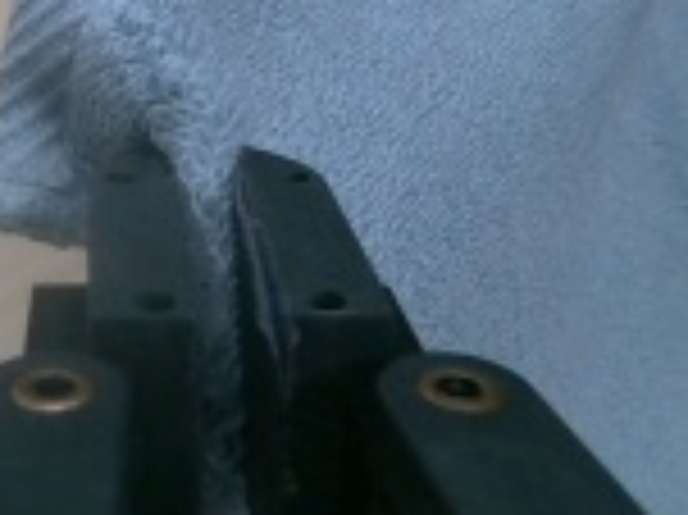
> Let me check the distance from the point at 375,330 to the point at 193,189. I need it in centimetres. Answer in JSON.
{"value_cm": 4.2}
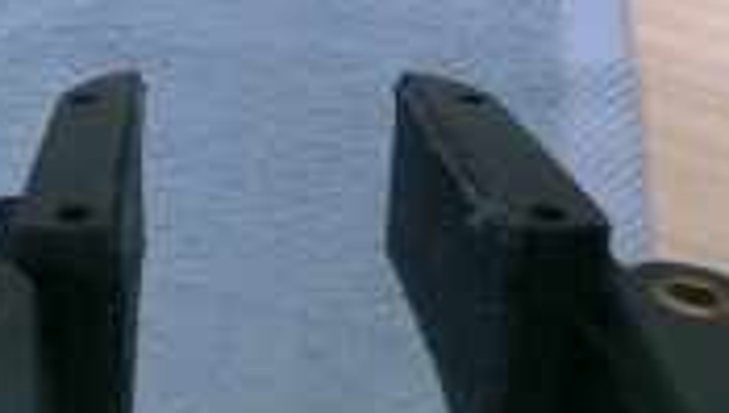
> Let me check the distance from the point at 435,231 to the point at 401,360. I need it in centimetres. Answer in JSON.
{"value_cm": 10.2}
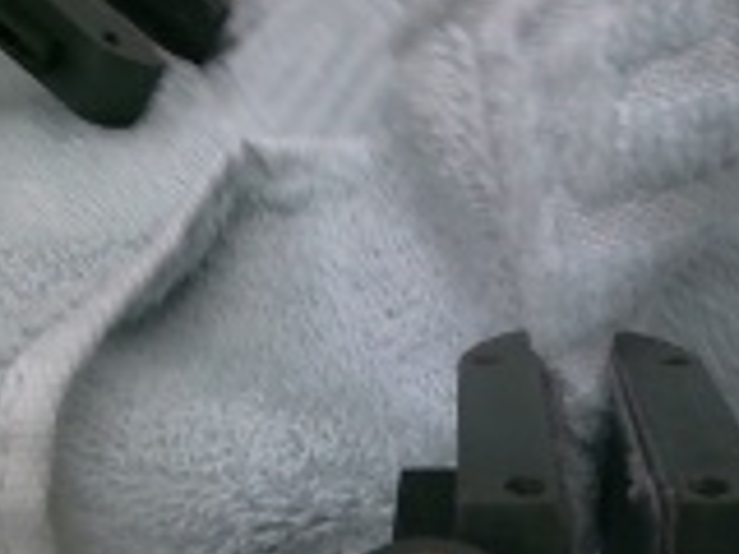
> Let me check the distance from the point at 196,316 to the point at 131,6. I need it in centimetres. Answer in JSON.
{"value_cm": 8.1}
